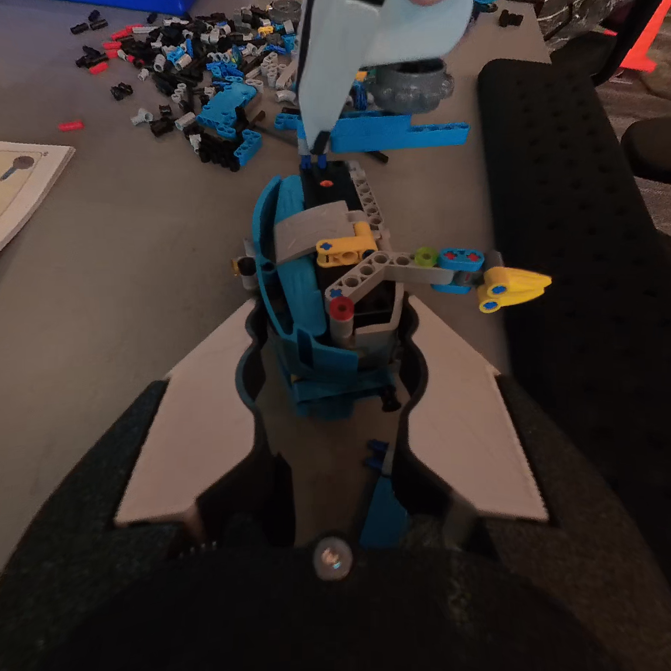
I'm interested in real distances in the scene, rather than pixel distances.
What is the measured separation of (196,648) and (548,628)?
0.044 metres

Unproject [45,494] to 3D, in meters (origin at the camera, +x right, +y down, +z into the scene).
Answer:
(-0.126, 0.068, 0.154)

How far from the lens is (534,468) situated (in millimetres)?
69

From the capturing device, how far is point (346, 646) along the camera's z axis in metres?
0.044

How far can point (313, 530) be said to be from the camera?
153 millimetres

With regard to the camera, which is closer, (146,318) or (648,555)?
(648,555)

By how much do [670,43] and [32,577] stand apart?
10.464 feet

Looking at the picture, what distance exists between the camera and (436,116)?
0.999ft

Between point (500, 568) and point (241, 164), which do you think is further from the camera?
point (241, 164)

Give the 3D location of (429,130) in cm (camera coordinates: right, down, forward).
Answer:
(4.7, -10.1, 17.1)

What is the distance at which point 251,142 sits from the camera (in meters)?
0.262

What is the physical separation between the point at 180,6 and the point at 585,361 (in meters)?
0.482

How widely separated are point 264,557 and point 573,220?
25.8 centimetres

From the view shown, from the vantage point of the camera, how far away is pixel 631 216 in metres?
0.226

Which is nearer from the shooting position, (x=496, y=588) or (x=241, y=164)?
(x=496, y=588)

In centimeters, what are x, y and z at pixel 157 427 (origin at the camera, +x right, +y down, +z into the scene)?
(-3.9, 2.0, 7.7)

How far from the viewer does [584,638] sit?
44 mm

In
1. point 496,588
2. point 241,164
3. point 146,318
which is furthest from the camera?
point 241,164

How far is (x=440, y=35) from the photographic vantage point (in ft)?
0.429

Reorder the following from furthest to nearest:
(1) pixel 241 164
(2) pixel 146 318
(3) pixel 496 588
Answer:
(1) pixel 241 164 → (2) pixel 146 318 → (3) pixel 496 588

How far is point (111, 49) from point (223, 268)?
0.936ft

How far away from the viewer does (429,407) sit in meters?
0.082

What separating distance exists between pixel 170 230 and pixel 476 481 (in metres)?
0.230
